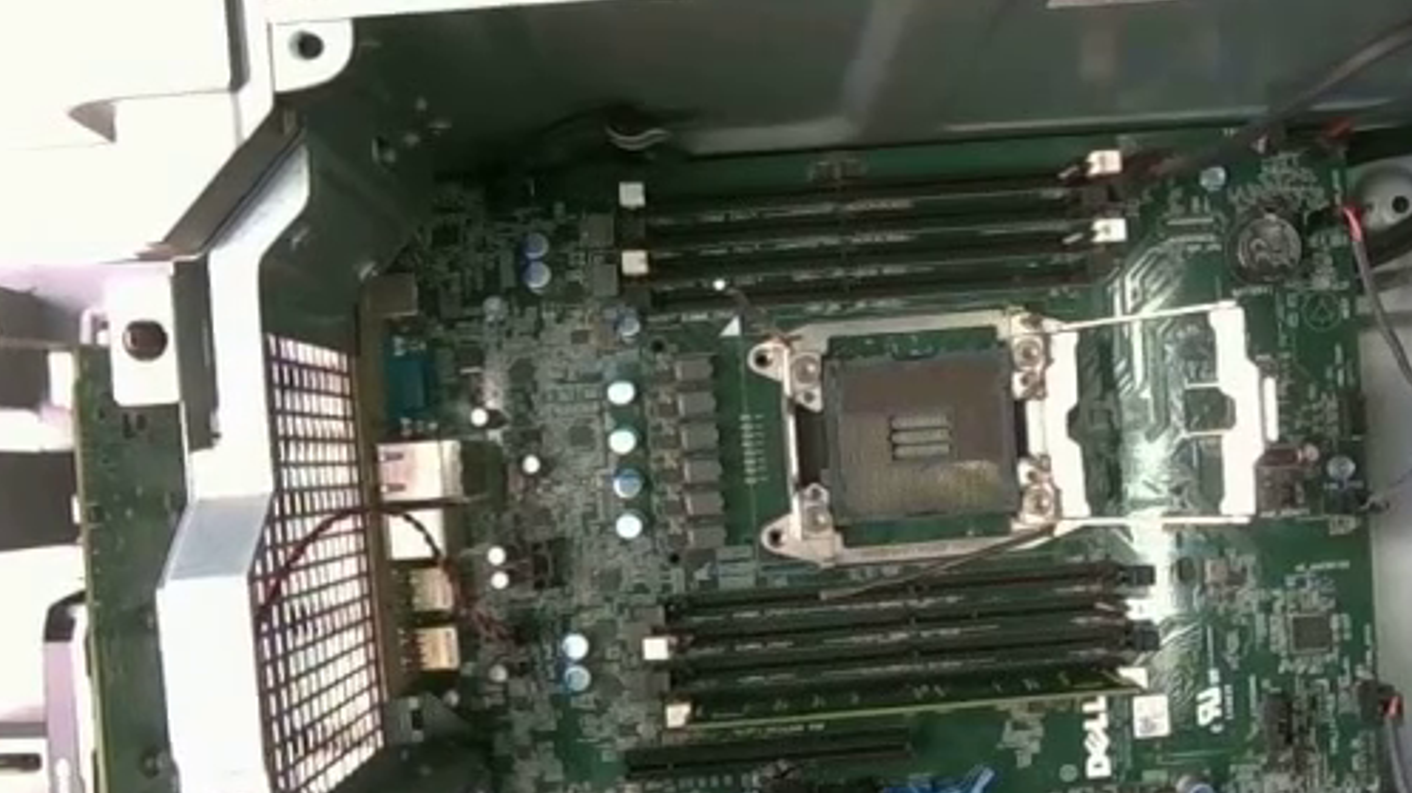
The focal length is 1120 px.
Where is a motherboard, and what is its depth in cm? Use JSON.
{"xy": [924, 470], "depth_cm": 35.0}
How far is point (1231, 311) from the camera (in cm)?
30.5
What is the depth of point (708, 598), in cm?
35.0
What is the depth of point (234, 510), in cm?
21.2
